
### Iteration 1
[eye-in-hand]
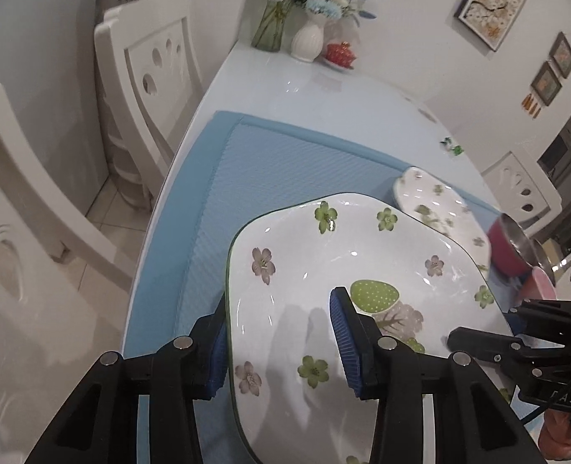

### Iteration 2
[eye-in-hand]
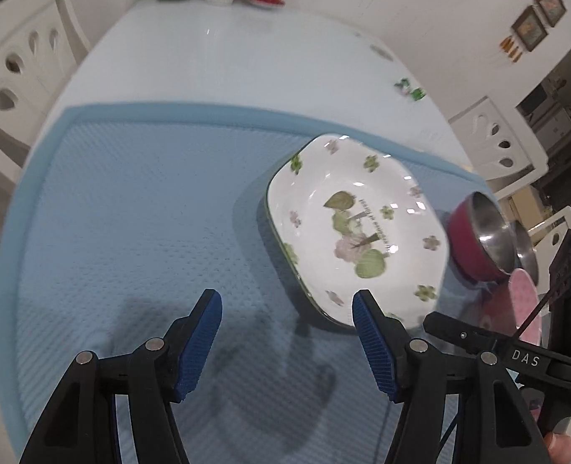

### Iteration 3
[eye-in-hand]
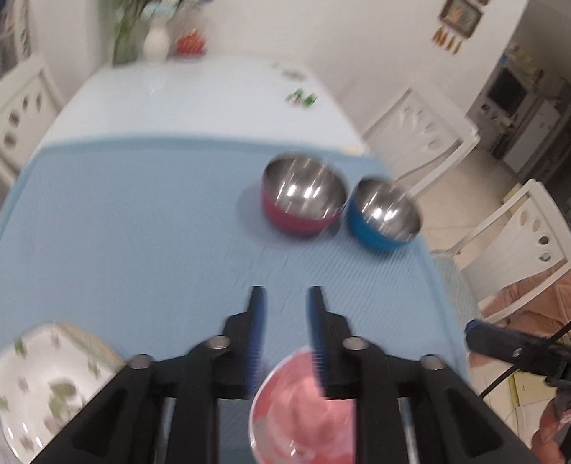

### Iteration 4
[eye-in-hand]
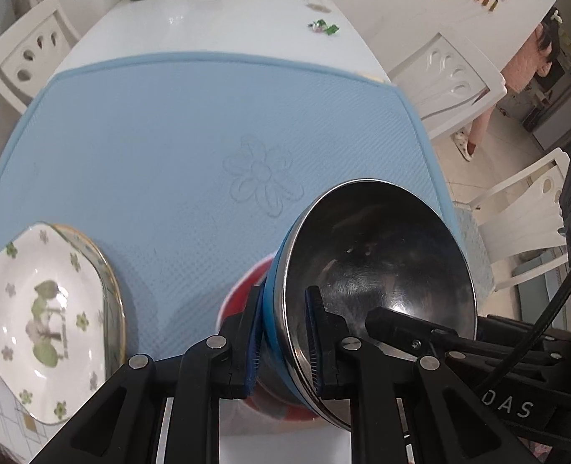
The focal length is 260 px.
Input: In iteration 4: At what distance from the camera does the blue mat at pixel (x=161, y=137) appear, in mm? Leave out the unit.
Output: 284

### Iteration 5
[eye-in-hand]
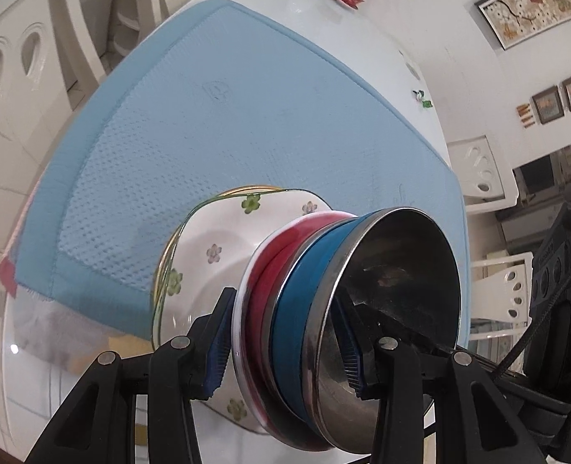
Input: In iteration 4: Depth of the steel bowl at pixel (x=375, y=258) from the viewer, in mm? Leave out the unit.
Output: 152
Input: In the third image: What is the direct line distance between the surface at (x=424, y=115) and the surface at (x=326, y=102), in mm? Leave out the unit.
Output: 334

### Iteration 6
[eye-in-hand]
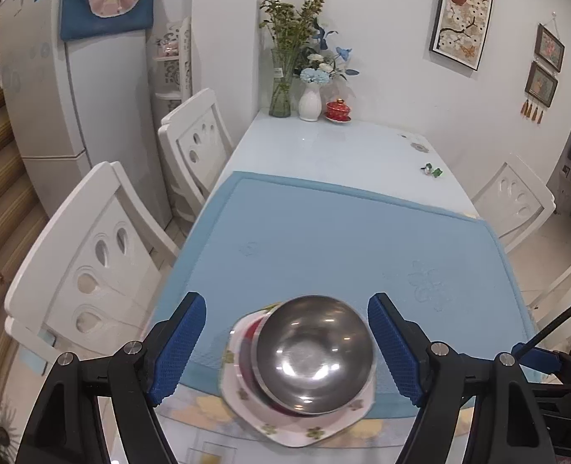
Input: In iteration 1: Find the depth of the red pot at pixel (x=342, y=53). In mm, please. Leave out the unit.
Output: 646
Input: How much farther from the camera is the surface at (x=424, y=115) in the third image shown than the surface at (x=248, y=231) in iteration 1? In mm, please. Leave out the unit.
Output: 566
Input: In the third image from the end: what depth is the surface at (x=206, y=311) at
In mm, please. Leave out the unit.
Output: 227
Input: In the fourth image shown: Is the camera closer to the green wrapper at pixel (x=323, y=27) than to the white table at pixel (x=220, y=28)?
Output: No
